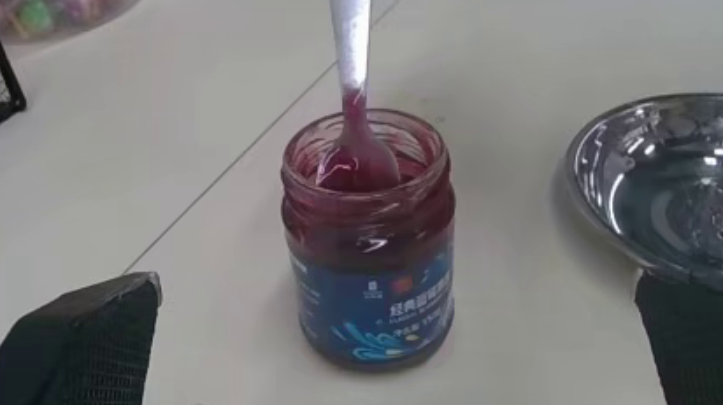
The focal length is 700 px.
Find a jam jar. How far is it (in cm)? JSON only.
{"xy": [371, 253], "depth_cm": 20.8}
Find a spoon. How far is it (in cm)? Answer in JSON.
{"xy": [360, 165], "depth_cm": 21.8}
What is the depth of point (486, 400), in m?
0.232
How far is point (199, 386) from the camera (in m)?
0.249
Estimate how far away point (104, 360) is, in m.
0.080
